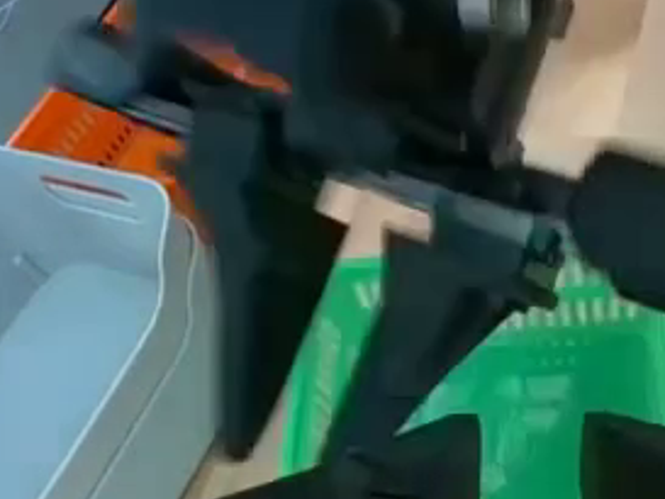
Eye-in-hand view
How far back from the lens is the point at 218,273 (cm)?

20.5 cm

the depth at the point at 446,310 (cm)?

17.5 cm

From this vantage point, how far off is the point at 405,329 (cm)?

18.0 cm

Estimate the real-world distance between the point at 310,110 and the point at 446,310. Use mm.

53 mm

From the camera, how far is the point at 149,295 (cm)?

43.4 cm

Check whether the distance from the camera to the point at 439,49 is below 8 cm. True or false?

false

